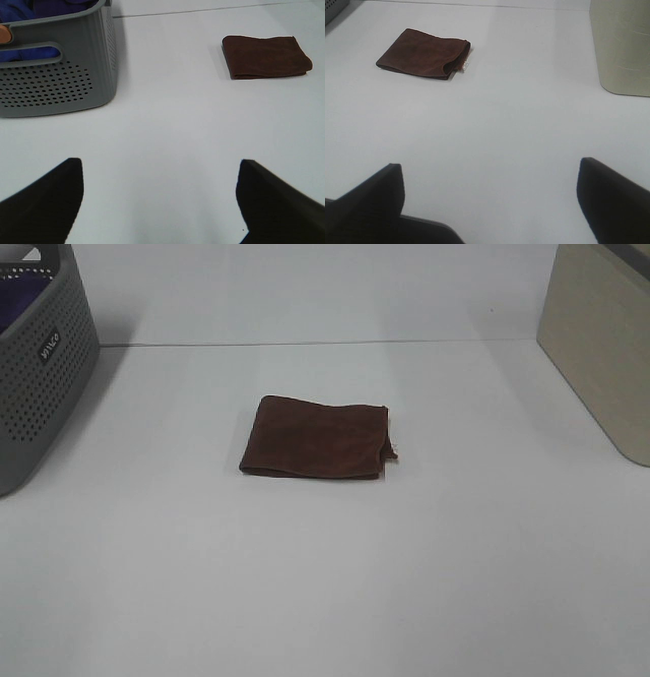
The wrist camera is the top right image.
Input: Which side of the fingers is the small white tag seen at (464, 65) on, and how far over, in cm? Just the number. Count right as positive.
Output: -2.6
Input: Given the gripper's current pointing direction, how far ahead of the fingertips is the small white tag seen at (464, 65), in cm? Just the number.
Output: 33.2
